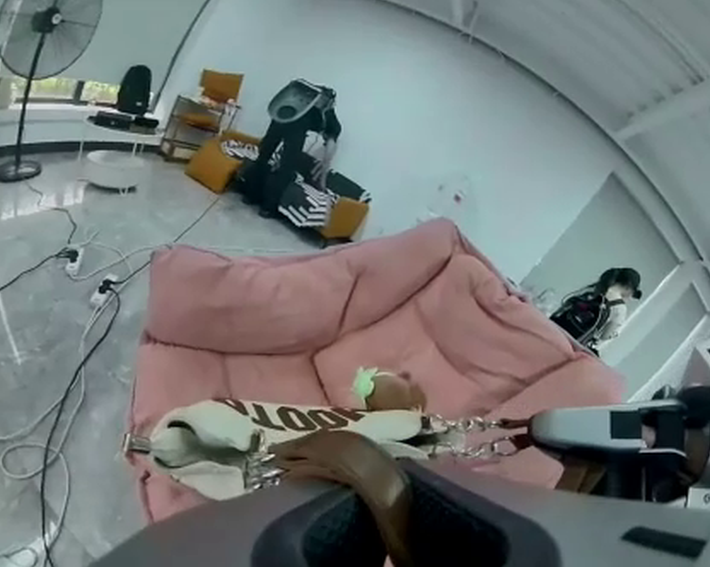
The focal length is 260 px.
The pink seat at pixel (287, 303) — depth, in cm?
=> 52 cm
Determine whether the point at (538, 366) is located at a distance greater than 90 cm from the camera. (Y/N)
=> N
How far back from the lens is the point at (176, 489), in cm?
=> 25 cm
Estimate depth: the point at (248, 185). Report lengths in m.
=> 2.44 m
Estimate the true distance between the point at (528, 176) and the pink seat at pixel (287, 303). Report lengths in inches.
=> 106 in
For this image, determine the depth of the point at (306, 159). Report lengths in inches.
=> 106 in
